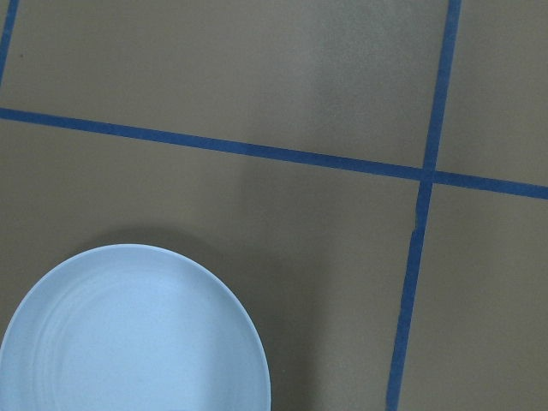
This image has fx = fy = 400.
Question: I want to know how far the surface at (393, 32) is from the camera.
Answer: 32.9 cm.

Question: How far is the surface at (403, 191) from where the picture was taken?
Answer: 32.1 cm.

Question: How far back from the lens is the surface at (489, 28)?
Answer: 31.9 cm.

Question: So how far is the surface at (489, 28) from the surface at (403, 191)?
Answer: 14.9 cm.

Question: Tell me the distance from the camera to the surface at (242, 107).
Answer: 34.1 cm.

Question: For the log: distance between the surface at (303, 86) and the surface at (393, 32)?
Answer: 8.6 cm.

